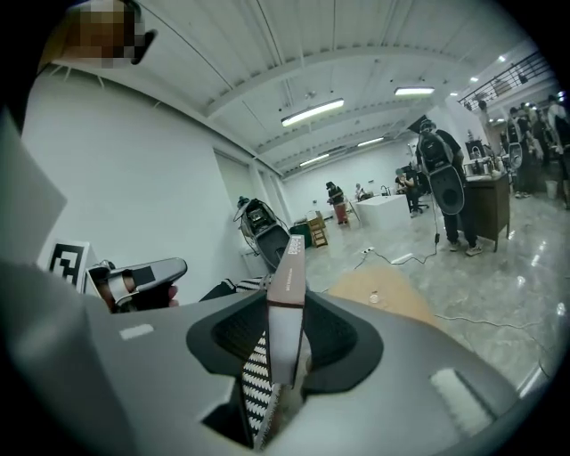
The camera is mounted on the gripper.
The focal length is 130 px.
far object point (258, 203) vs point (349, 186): Point (349, 186).
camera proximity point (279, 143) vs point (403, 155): Point (279, 143).
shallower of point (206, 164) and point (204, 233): Point (204, 233).
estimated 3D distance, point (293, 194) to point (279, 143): 7.1 ft.
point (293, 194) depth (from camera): 16.0 ft.
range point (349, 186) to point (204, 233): 15.1 ft.
